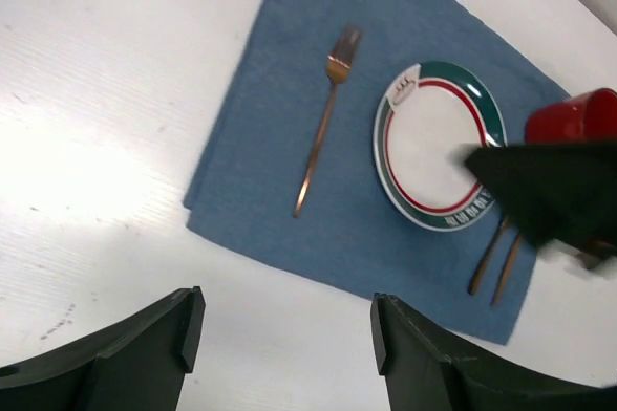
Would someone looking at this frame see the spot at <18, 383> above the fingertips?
no
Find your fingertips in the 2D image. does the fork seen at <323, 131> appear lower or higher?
higher
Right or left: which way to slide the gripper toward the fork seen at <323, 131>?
right
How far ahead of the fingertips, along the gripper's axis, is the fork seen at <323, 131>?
302 millimeters
